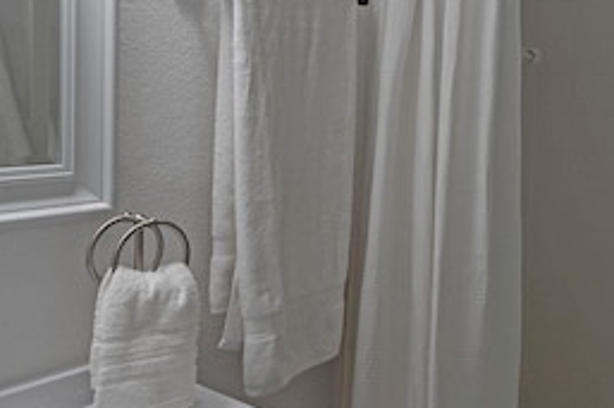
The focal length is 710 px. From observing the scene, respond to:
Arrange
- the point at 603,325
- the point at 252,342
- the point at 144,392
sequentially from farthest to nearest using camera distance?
the point at 603,325 → the point at 252,342 → the point at 144,392

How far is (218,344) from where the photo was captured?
1.47 meters

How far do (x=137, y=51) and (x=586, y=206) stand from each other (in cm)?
151

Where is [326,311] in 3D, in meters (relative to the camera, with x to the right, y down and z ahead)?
(0.05, 0.21, 1.50)

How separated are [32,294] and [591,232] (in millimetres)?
1628

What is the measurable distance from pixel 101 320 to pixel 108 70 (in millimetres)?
396

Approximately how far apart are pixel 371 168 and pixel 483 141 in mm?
291

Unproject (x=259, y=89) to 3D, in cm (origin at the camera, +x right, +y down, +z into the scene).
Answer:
(-8, -21, 131)

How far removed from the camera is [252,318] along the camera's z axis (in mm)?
1361

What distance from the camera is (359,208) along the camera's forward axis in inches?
65.8

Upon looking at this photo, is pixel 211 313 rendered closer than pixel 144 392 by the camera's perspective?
No

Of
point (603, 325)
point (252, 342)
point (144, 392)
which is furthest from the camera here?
point (603, 325)

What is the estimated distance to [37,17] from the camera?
3.72 ft

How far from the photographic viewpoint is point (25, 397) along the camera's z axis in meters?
1.18

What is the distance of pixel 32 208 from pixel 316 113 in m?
0.54

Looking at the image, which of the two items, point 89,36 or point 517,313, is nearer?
point 89,36

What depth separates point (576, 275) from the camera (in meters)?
2.22

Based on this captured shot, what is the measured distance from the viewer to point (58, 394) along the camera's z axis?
48.1 inches

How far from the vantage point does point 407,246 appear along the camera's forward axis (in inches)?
62.0

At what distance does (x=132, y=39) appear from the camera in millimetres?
1237

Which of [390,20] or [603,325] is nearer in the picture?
[390,20]

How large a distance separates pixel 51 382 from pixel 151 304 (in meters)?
0.21

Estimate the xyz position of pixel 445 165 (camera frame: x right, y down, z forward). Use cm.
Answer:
(29, -8, 144)
